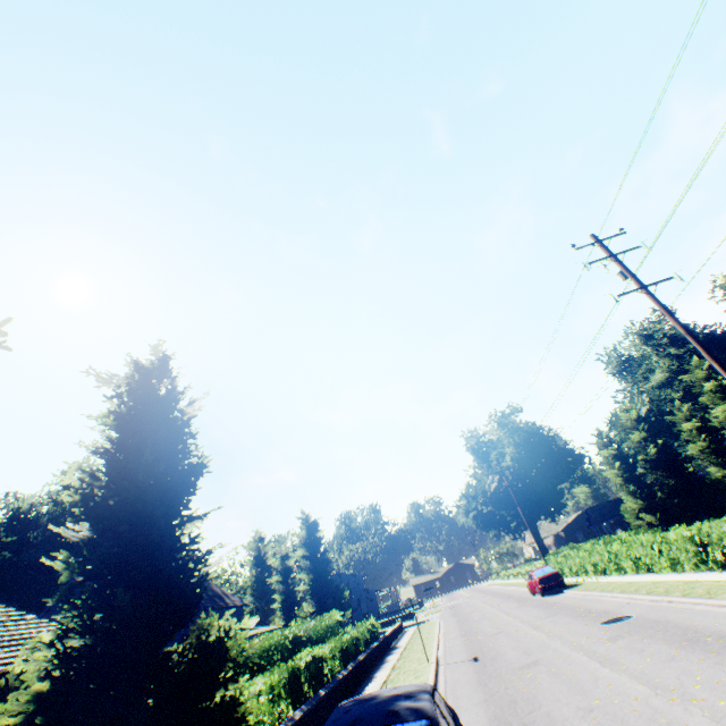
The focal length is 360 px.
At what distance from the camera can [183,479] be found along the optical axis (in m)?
8.88

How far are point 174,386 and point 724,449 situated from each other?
172 feet

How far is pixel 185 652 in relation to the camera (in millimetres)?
8109

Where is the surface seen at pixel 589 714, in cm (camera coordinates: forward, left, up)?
(665, -415, -643)

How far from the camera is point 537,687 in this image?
8758mm

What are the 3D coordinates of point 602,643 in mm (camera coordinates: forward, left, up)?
(10516, -6950, -8133)

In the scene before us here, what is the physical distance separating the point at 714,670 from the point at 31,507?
61232 millimetres

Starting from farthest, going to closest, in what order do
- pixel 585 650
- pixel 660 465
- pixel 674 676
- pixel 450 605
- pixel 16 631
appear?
1. pixel 450 605
2. pixel 660 465
3. pixel 585 650
4. pixel 16 631
5. pixel 674 676

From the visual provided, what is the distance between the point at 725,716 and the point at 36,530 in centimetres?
6262

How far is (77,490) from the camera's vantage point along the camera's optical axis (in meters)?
8.00

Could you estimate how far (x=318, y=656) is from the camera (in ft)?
45.1

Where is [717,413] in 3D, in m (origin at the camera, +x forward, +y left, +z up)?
(40.94, -39.98, -5.69)

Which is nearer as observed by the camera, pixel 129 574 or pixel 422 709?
pixel 422 709

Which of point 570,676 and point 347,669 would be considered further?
point 347,669

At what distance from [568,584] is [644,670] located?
2284 cm

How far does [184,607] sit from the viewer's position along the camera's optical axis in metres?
7.50

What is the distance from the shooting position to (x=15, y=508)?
142ft

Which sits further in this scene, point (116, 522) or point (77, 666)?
point (116, 522)

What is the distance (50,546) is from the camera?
131 feet

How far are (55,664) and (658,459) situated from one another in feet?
163

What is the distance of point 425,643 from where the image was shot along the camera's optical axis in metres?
20.5

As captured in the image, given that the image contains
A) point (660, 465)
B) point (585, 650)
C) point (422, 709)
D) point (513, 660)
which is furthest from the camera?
point (660, 465)

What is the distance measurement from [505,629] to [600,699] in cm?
1271
